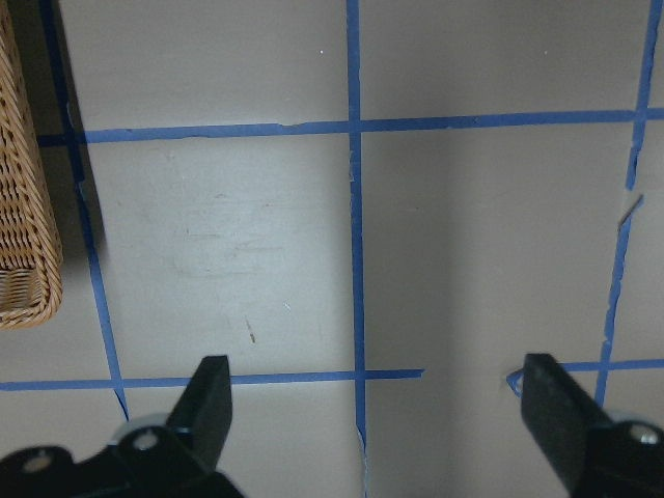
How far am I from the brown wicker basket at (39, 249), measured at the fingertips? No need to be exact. 0.33 meters
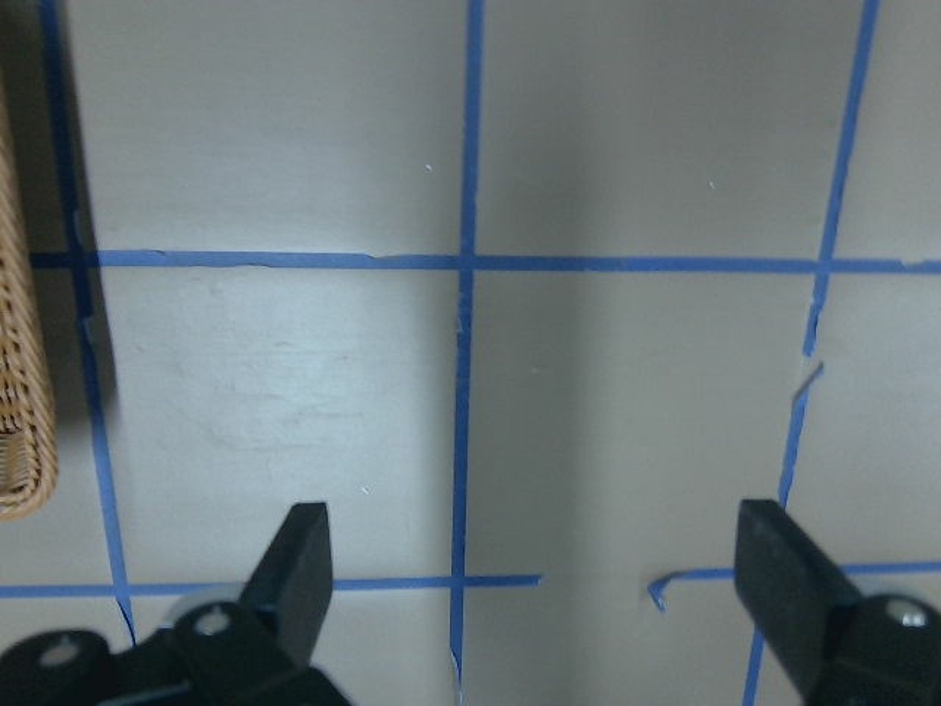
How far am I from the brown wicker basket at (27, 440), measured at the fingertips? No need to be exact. 0.35 meters
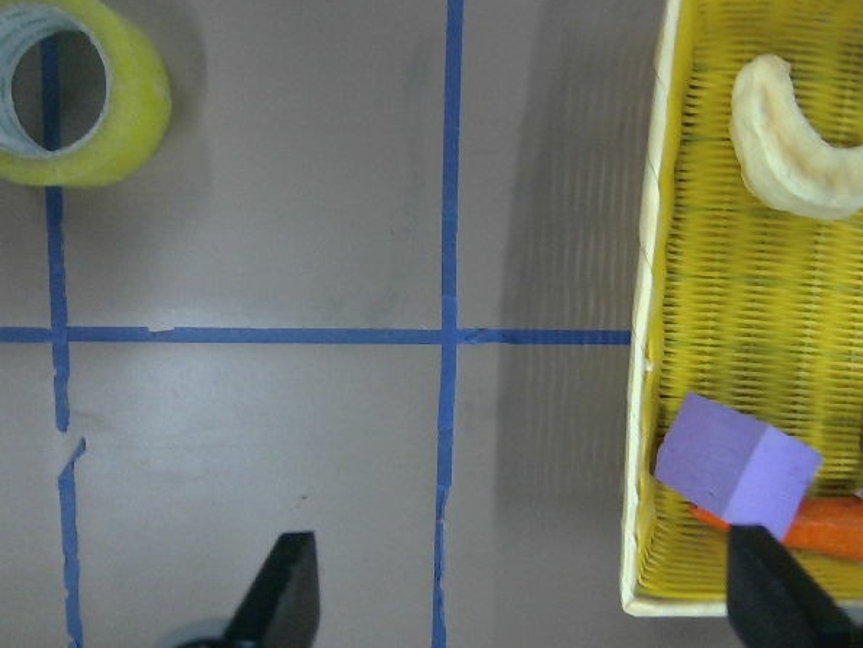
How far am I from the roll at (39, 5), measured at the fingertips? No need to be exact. 0.38 meters
